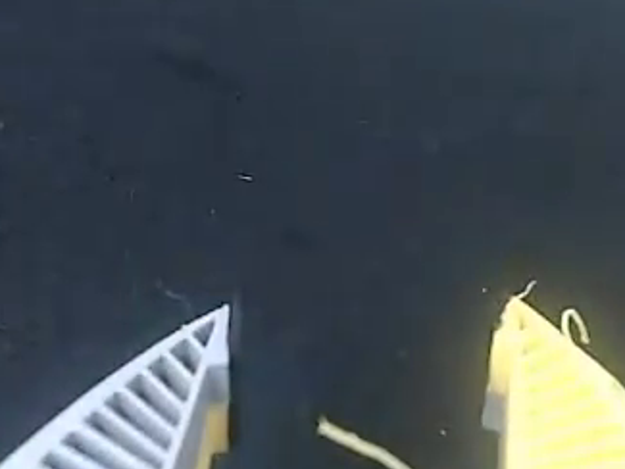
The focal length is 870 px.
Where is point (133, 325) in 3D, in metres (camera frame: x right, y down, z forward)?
(-0.048, 0.024, 0.235)

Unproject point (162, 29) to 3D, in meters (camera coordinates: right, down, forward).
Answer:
(-0.054, -0.074, 0.316)

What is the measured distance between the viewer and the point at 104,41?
0.31 metres

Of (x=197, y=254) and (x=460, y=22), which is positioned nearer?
(x=197, y=254)

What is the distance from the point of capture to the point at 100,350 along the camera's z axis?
9.03 inches

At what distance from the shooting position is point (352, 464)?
0.21 m

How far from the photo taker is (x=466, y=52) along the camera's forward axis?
32.5cm

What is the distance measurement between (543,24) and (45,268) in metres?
0.21

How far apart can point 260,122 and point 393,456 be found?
12.4cm

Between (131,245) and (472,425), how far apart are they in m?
0.11

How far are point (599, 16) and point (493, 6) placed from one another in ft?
0.14

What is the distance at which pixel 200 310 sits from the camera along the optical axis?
0.784 feet

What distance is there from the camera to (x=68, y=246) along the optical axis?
250mm

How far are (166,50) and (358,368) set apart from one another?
141mm

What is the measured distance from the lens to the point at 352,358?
23.4 centimetres

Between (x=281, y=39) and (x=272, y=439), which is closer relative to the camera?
(x=272, y=439)

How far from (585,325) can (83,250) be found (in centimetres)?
14.4

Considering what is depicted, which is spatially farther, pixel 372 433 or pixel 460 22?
pixel 460 22

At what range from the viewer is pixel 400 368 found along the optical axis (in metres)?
0.23

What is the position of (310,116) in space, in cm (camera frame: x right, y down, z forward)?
(-0.1, -4.0, 29.4)

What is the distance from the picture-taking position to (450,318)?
246 millimetres
